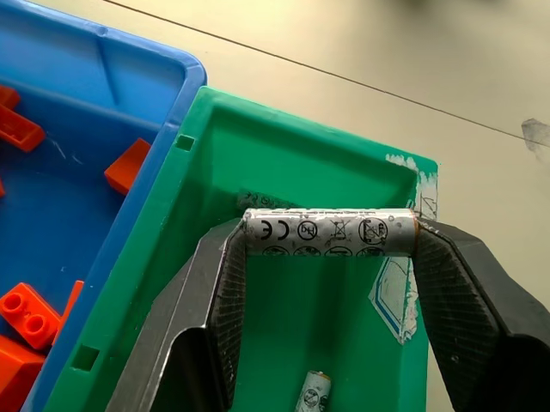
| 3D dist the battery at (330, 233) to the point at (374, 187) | 8.1 centimeters |
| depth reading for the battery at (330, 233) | 9.3 centimeters |
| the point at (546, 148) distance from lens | 31.4 centimeters |
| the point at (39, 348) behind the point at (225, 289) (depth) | 8.2 centimeters |
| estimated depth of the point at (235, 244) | 8.0 centimeters |
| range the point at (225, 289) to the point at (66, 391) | 7.1 centimeters |
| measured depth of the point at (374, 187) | 16.5 centimeters |
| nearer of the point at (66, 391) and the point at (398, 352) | the point at (66, 391) |
